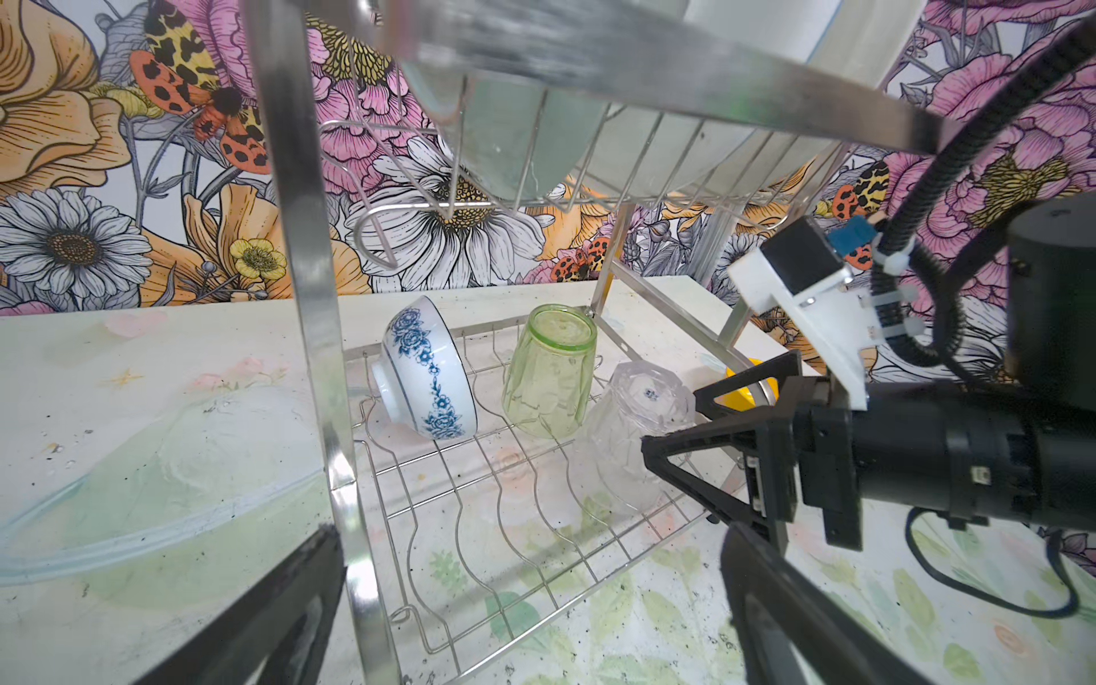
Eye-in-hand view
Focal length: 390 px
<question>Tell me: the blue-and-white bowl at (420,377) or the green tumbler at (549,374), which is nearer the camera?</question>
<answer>blue-and-white bowl</answer>
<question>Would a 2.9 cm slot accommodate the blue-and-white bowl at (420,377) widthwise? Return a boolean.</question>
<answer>false</answer>
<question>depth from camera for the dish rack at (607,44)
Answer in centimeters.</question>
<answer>5.9</answer>
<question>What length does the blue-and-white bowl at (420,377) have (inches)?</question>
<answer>3.8</answer>
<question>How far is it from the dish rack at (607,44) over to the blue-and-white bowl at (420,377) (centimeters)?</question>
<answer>24.5</answer>
